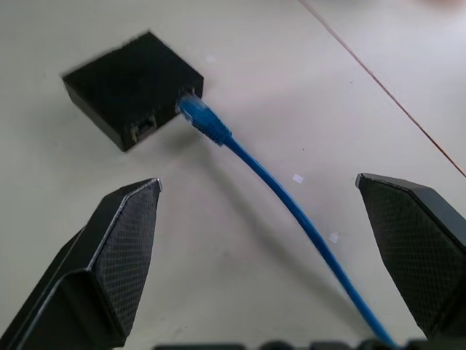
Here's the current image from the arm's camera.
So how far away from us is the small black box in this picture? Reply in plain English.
16.0 cm or so.
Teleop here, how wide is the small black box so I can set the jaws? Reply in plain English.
That'd be about 6.3 cm.
